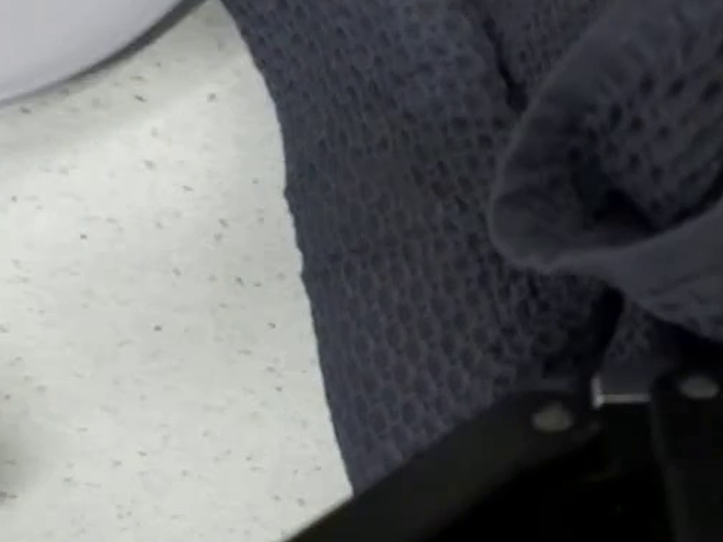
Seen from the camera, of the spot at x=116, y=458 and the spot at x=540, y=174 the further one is the spot at x=116, y=458.
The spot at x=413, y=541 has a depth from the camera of 10.1 centimeters.
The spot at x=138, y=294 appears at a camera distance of 35.6 centimeters.
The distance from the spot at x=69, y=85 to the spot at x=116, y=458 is 14.9 centimeters.
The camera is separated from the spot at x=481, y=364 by 16.0 centimeters.
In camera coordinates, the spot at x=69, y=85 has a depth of 31.3 centimeters.
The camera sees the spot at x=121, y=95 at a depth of 31.4 centimeters.
